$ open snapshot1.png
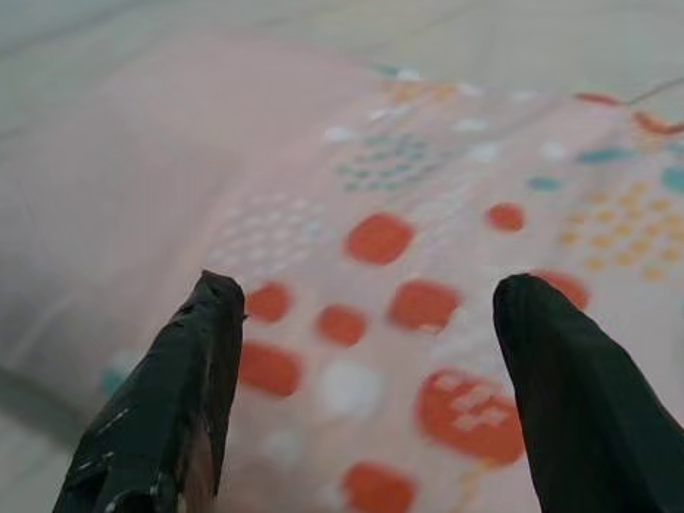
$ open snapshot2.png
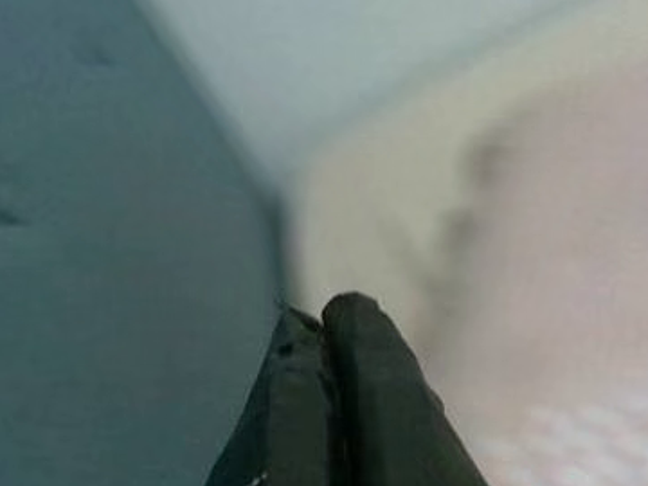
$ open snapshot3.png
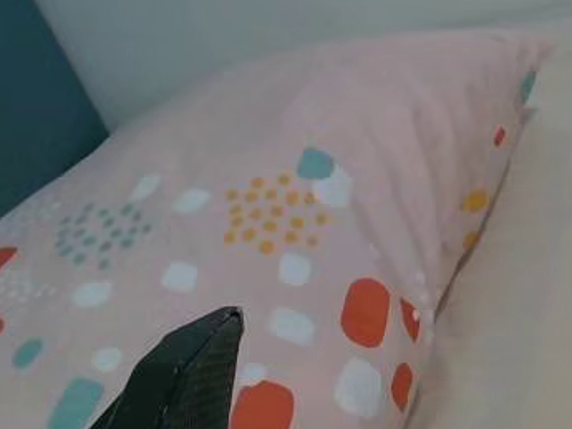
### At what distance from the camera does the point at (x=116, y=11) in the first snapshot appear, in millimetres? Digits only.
853

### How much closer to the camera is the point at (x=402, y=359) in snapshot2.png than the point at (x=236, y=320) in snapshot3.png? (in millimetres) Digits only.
28

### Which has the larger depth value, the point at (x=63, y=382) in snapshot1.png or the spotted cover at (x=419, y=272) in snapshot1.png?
point at (x=63, y=382) in snapshot1.png

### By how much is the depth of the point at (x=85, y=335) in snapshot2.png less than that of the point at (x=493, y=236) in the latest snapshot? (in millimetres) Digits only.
170

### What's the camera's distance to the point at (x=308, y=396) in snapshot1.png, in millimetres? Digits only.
279

